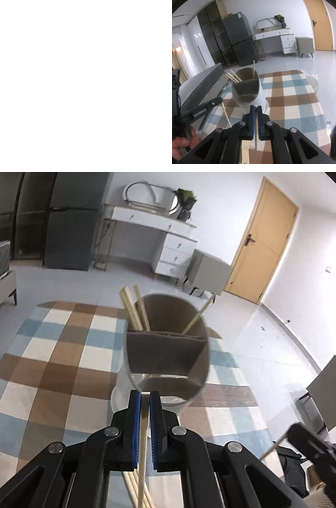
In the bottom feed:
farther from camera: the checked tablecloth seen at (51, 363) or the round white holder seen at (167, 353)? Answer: My answer is the checked tablecloth.
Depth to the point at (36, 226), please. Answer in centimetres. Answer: It's 114.7 centimeters away.
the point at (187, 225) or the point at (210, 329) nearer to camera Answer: It looks like the point at (210, 329) is nearer.
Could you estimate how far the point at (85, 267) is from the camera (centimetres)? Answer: I'd estimate 154.9 centimeters.
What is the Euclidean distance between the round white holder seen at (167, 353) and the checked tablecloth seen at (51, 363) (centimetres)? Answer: I'd say 22.4 centimeters.
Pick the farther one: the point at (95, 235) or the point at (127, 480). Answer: The more distant is the point at (95, 235).
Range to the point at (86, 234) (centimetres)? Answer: It's 132.5 centimeters away.
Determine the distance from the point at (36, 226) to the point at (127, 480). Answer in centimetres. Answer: Roughly 204.3 centimeters.
